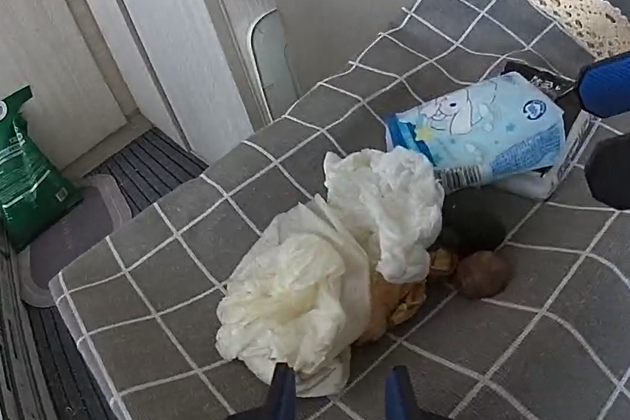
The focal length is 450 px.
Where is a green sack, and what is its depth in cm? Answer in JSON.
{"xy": [31, 193], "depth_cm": 104.5}
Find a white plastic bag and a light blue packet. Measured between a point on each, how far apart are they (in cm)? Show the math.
White plastic bag: pixel (385, 197), depth: about 16.5 cm
Light blue packet: pixel (491, 130), depth: about 18.2 cm
Offset across the image: about 5.9 cm
Depth offset = 18.2 - 16.5 = 1.7 cm
Total distance = sqrt(offset across the image^2 + depth offset^2) = sqrt(5.9^2 + 1.7^2) = 6.1 cm
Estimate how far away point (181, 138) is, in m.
1.017
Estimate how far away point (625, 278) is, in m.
0.140
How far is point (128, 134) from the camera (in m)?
1.315
